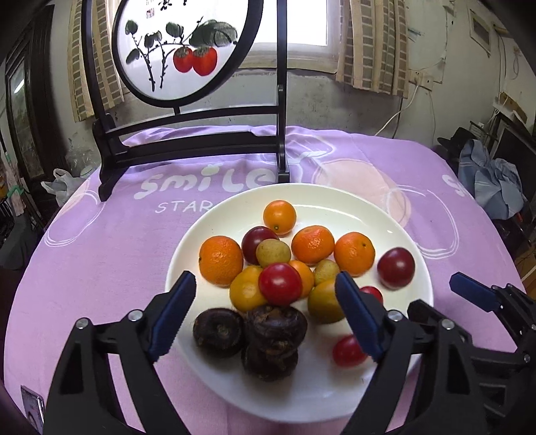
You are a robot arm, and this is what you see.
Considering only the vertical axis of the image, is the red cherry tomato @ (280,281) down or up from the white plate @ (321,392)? up
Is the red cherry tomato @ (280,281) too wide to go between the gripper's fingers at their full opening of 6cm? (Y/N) N
